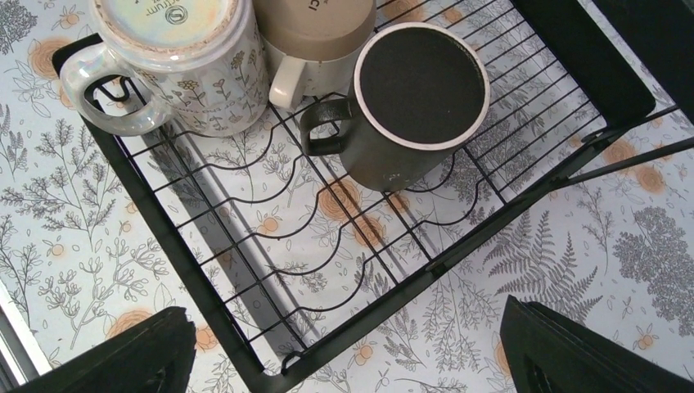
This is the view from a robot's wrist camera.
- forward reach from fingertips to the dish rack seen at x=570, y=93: 0.315 m
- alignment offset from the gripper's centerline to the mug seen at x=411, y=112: Right by 0.030 m; up by 0.030 m
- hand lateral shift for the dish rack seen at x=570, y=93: Right by 0.224 m
